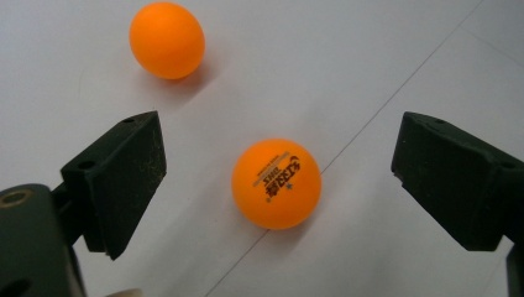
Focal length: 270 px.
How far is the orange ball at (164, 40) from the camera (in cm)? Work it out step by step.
Physical size ~ 3.8 cm
Edge pixels: (130, 40), (204, 40)
Size in pixels = 204 - 130 = 74 px
Depth = focal length * physical size / size in pixels = 270 * 3.8 / 74 = 13.9 cm
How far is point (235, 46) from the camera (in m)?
0.175
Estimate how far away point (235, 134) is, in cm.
15.1
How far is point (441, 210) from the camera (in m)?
0.076
